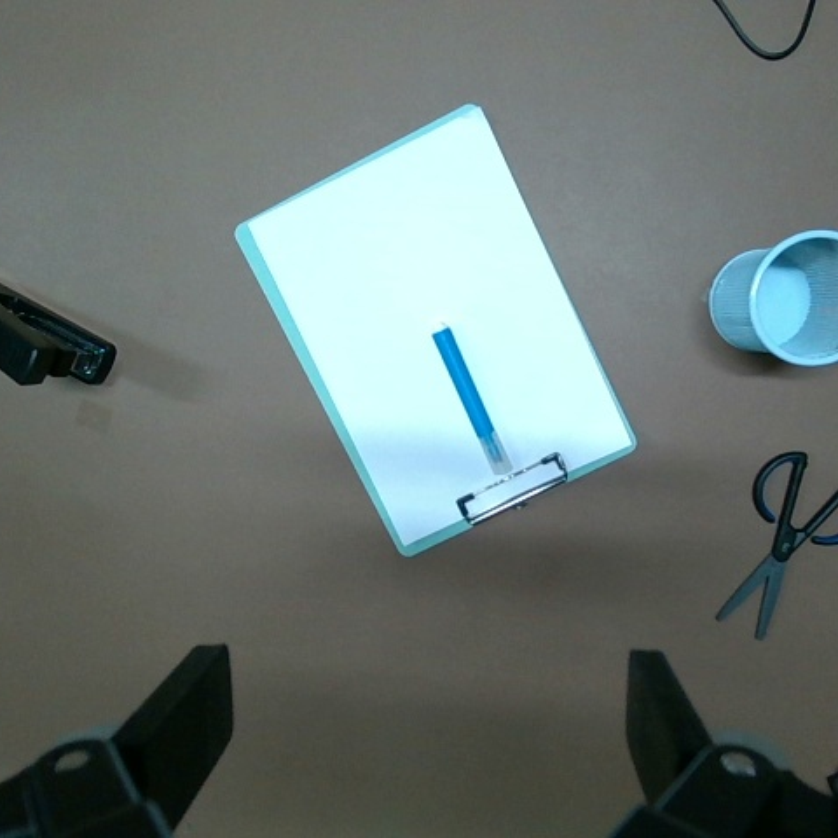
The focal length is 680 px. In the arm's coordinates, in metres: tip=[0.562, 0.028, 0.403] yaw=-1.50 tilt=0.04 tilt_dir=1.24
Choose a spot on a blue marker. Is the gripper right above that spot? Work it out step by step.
Blue marker: pixel (498, 458)
Going straight down, the gripper lands at: (482, 446)
Offset right in the image ≈ 0.013 m
Offset up in the image ≈ -0.010 m
Image right, in the arm's axes = (cos(yaw), sin(yaw)) = (cos(-1.50), sin(-1.50)) = (0.071, -0.997)
Image up, in the arm's axes = (-sin(yaw), cos(yaw)) = (0.997, 0.071)
Move = offset right · image right + offset up · image up = 0.013 · (0.071, -0.997) + (-0.010) · (0.997, 0.071) = (-0.009, -0.014) m
Target = tip + move = (0.562, 0.028) + (-0.009, -0.014) = (0.553, 0.014) m
Distance to move = √((-0.009)² + (-0.014)²) = 0.017 m
Lined up (within 0.02 m)? 0.017 < 0.02, so yes
